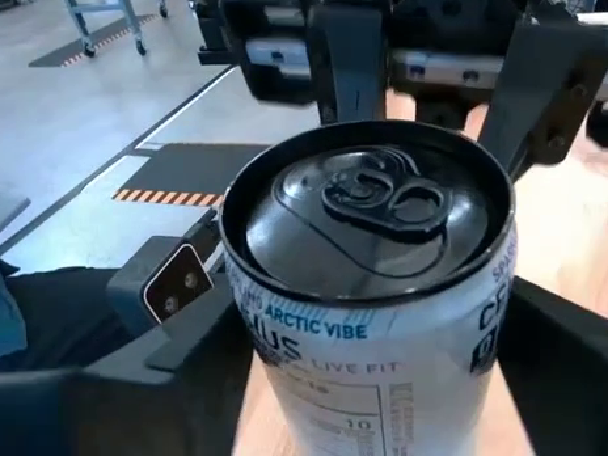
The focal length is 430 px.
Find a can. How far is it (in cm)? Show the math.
Position in the image: (370, 233)
Opposite edges: (232, 288), (509, 288)
Size in pixels = 509 - 232 = 277 px
Physical size ~ 5.0 cm
Distance = focal length * physical size / size in pixels = 430 * 5.0 / 277 = 7.8 cm
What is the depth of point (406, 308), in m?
0.066
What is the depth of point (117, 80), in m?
2.977
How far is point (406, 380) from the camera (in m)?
0.073
